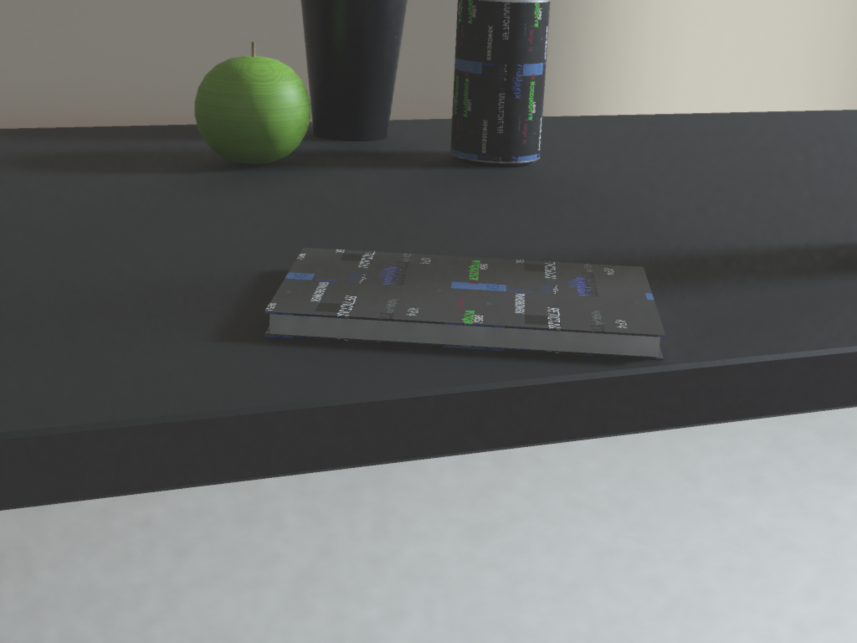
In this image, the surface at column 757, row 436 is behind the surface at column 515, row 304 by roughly 241.4 centimetres.
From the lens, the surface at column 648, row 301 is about 67.2 centimetres away.
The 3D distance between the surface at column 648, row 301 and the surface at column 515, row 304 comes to 6.4 centimetres.
